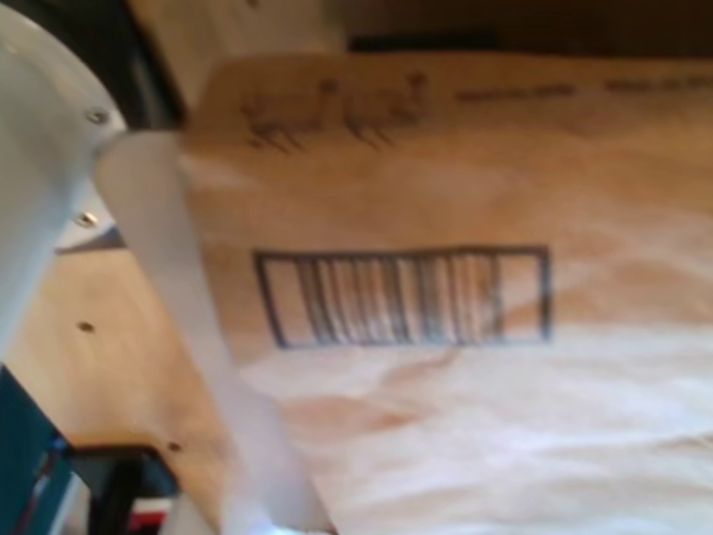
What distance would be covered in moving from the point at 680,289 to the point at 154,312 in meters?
0.256

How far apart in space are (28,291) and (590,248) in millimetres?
179

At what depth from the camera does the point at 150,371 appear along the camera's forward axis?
0.464 meters

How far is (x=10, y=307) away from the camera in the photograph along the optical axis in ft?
0.984

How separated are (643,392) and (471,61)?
0.110m

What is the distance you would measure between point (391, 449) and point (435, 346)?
7.3cm

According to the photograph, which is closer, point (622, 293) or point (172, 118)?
point (622, 293)

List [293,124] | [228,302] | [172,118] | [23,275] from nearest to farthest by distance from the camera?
[293,124] → [228,302] → [23,275] → [172,118]

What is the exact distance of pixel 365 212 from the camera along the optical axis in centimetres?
23.5

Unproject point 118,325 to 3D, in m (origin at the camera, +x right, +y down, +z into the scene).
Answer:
(-0.106, 0.026, 0.442)

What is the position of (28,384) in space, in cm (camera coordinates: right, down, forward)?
(-15.8, 5.6, 48.5)

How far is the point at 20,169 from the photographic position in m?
0.307

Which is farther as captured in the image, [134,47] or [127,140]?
[134,47]

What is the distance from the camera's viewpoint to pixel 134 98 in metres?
0.342

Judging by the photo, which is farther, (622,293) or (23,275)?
(23,275)

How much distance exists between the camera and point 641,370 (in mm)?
268

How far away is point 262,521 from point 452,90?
38.1 centimetres

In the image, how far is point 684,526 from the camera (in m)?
0.356

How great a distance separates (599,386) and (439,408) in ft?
0.162

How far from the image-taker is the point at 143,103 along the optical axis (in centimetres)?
34.3

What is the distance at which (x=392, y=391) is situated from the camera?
28.9 cm

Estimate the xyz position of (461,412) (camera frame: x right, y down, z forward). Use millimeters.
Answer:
(32, 44, 297)

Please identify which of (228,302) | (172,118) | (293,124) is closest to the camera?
(293,124)
